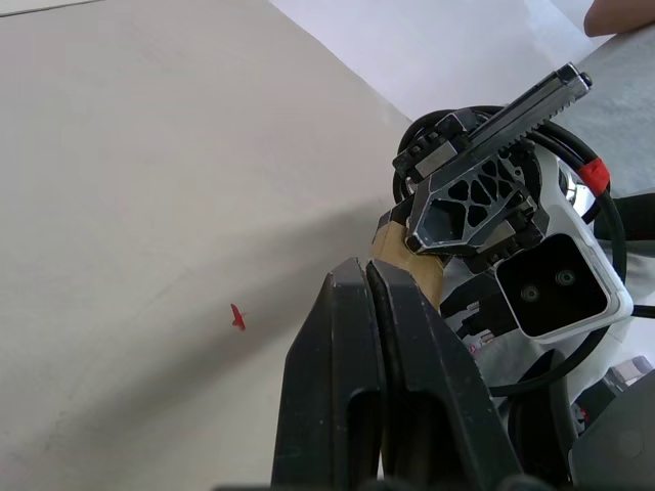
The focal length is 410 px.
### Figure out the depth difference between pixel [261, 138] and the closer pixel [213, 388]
Looks like 17.1cm.

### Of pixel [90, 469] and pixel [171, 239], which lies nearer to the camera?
Pixel [90, 469] is closer.

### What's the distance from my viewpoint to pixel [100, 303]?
About 17.6cm from the camera.

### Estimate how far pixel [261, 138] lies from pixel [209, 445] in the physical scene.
Approximately 25.9cm.

